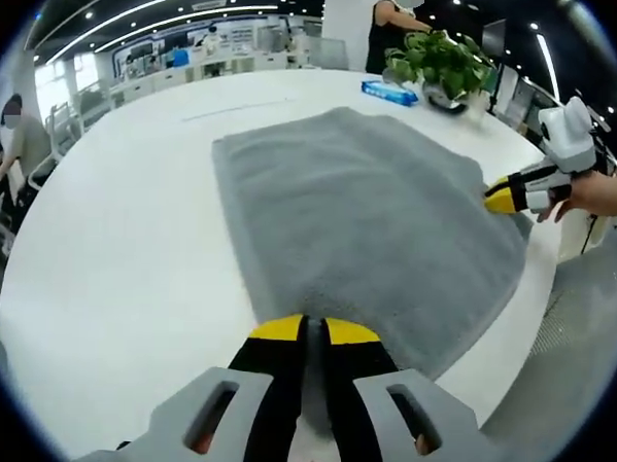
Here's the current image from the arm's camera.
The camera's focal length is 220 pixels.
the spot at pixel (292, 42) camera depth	2.286 m
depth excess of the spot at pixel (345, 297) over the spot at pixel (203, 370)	0.035 m
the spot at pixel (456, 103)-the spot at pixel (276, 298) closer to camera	The spot at pixel (276, 298)
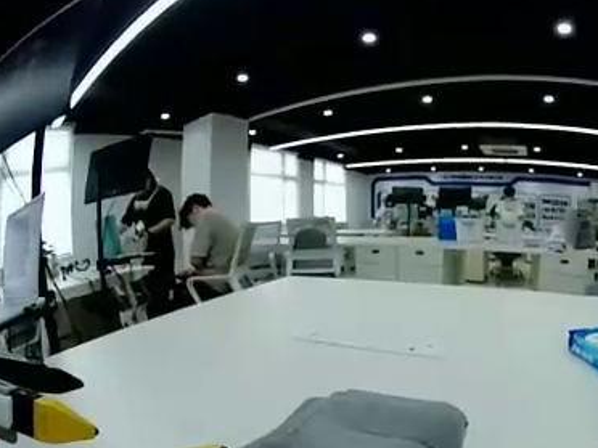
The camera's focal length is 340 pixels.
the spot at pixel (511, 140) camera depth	4.824 m
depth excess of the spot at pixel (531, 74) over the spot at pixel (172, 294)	0.776 m
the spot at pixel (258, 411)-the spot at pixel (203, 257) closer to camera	The spot at pixel (258, 411)
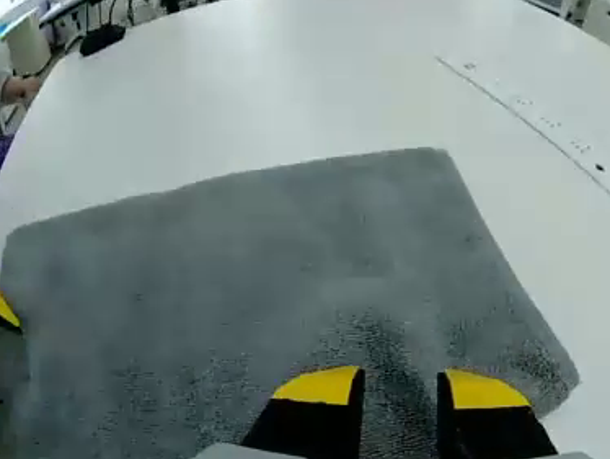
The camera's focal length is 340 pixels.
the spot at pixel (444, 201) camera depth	0.204 m
